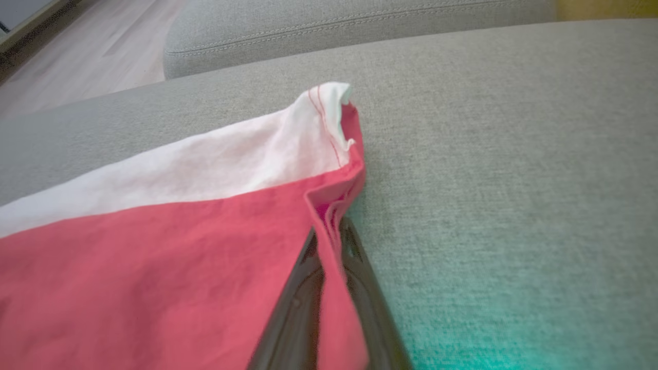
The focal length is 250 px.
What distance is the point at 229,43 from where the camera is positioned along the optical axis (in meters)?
0.33

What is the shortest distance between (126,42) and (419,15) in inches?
68.25

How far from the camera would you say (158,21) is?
1377mm

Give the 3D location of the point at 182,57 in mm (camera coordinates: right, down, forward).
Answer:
(-208, -211, 353)

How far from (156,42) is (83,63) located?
47.7 centimetres

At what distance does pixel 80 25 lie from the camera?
1.72 m

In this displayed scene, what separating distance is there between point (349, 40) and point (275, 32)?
0.309ft

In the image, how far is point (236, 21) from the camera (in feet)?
1.07

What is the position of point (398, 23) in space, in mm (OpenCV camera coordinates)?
(83, -219, 300)

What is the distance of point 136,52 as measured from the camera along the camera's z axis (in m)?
1.22

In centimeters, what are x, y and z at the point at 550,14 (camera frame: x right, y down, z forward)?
(26.7, -23.2, 28.9)

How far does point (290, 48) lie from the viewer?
325 millimetres

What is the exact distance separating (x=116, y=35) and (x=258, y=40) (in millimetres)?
1785

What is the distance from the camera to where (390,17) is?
29.6 centimetres

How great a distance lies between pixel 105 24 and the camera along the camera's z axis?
159.2 centimetres

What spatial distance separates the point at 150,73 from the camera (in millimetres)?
1068

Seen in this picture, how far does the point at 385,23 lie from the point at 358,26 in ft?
0.10
